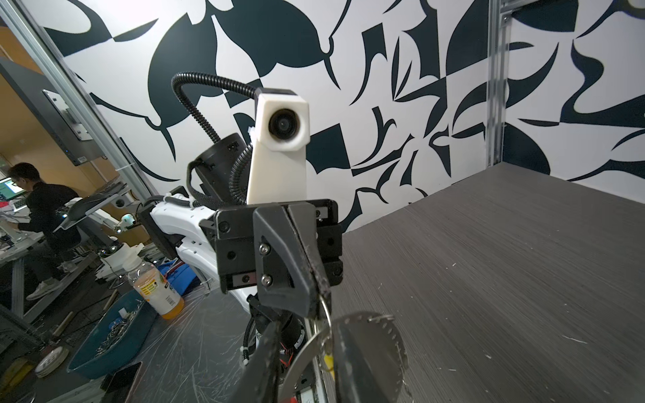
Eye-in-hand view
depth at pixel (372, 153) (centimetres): 69
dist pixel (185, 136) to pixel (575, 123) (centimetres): 95
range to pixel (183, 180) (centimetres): 62
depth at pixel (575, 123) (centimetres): 54
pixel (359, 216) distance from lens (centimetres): 77
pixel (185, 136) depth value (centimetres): 58
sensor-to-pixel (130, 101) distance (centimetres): 53
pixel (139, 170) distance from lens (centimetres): 59
